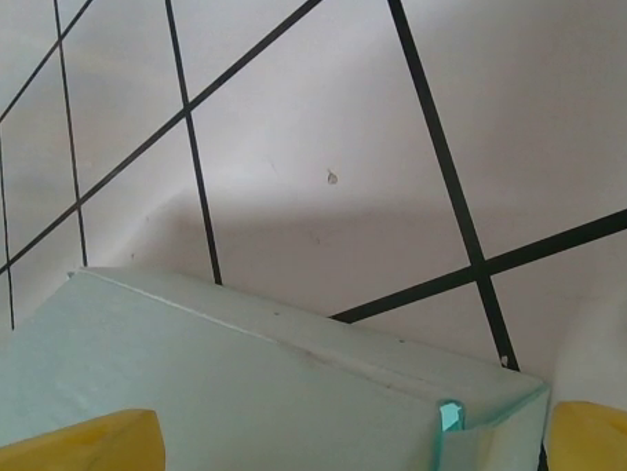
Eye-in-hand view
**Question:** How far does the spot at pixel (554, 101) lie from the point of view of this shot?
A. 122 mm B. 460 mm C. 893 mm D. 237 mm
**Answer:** A

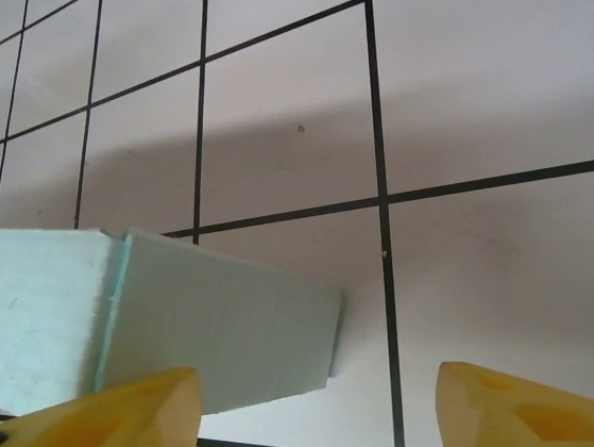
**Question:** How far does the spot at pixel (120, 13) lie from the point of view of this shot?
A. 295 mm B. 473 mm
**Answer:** A

